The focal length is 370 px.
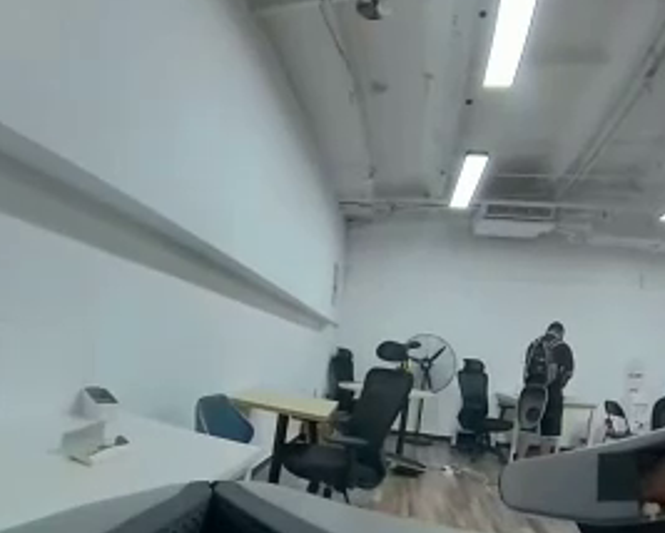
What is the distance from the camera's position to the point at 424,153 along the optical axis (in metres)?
3.725

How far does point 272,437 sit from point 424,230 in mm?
3333

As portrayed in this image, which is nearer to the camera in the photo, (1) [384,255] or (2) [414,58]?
(2) [414,58]

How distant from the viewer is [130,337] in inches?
44.16

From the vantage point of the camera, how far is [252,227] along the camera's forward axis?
185.2 cm

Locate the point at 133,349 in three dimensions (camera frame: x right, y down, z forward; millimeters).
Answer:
(-673, 287, 1138)

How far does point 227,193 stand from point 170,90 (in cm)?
52.7

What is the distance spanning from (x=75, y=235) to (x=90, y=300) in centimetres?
20.3

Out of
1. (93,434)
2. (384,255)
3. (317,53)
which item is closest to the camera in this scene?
(93,434)

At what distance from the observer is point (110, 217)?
1010 millimetres

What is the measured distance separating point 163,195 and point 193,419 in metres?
1.071

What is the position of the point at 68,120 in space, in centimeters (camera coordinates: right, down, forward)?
(-58.3, -36.1, 70.1)

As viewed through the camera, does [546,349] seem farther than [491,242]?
No

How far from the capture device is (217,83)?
1.454 metres

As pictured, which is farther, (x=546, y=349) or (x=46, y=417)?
(x=546, y=349)

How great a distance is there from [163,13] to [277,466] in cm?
229.2

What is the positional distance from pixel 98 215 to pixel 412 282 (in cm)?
427.4

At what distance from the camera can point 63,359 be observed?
830mm

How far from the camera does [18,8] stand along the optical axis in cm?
52.8

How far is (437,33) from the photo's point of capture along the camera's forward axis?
7.704ft

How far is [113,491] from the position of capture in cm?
49.1

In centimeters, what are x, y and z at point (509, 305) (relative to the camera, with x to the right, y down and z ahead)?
(218.5, 44.0, 469.7)

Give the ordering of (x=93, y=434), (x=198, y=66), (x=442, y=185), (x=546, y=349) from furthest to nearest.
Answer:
(x=442, y=185)
(x=546, y=349)
(x=198, y=66)
(x=93, y=434)
